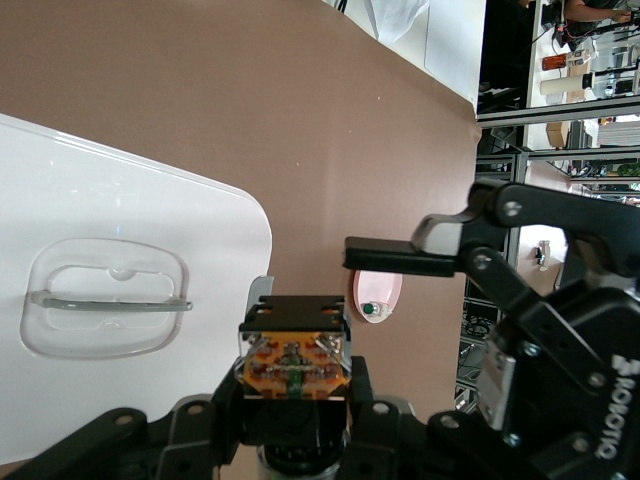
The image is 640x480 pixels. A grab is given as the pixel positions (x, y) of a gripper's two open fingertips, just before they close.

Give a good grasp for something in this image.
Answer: [[82, 270], [87, 338]]

